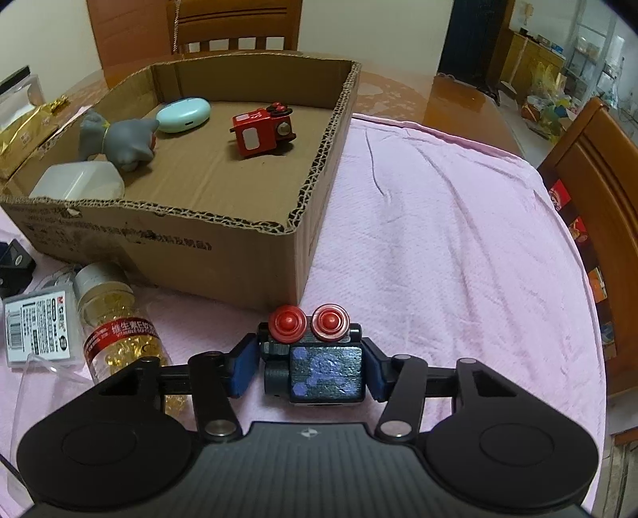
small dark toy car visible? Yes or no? yes
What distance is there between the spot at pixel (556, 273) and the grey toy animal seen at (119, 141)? roughly 38.5 cm
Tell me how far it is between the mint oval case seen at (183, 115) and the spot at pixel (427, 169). My estimate is 24.1 cm.
